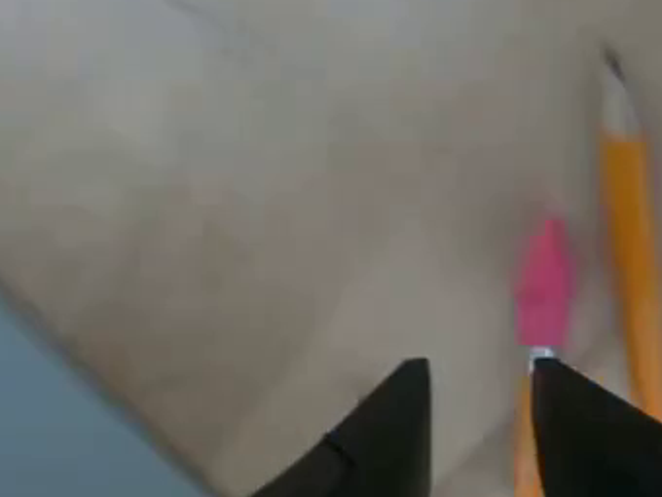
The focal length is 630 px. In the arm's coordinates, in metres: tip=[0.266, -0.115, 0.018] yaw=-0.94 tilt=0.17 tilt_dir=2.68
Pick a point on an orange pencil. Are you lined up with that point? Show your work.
Orange pencil: pixel (625, 170)
Where the gripper would land: (492, 327)
Gap right in the picture ~ 0.023 m
Gap up in the picture ~ 0.034 m
Picture right, in the arm's axes = (cos(yaw), sin(yaw)) = (cos(-0.94), sin(-0.94)) = (0.590, -0.808)
Picture up, in the arm's axes = (-sin(yaw), cos(yaw)) = (0.808, 0.590)
Move = gap right * picture right + gap up * picture up = 0.023 * (0.590, -0.808) + 0.034 * (0.808, 0.590) = (0.041, 0.001) m
Goal = tip + move = (0.266, -0.115) + (0.041, 0.001) = (0.307, -0.114) m
Distance to move = sqrt(0.041**2 + 0.001**2) = 0.041 m
Lined up (within 0.02 m)? 0.041 >= 0.02, so no
